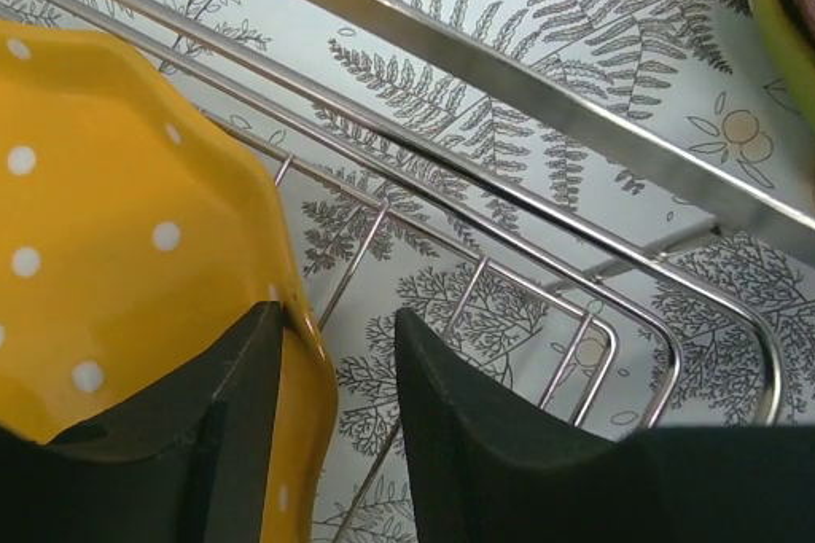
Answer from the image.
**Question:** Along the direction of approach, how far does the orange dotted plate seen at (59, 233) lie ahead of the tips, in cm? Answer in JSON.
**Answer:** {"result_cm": 2.3}

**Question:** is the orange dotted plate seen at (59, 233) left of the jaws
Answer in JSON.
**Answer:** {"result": true}

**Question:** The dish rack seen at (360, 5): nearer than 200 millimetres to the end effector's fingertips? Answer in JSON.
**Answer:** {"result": true}

